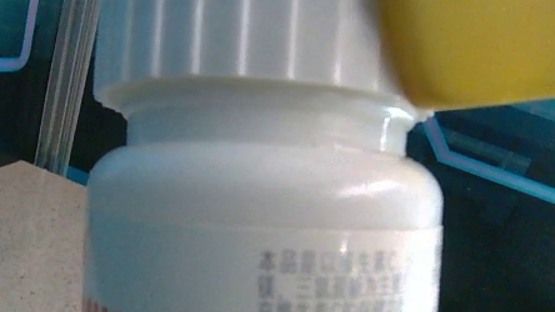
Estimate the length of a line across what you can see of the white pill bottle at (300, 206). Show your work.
Actual span: about 4.4 cm
Opposite edges: (88, 200), (441, 211)
Span in pixels = sqrt((441 - 88)^2 + (211 - 200)^2) = 353 px
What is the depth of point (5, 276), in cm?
47.1
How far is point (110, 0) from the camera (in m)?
0.06
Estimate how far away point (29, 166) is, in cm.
72.0
